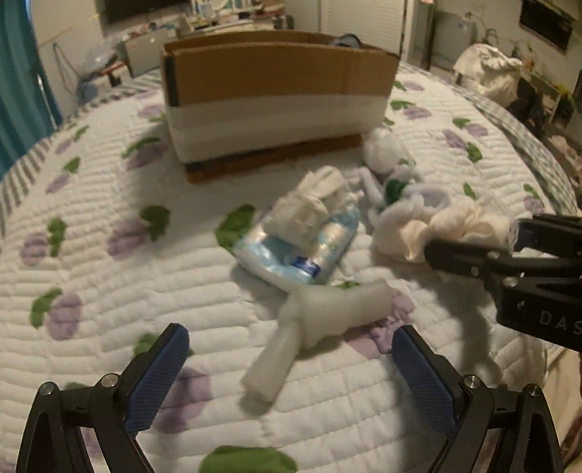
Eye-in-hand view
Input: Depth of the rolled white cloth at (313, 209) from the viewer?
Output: 13.5 centimeters
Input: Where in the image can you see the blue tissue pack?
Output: (296, 245)
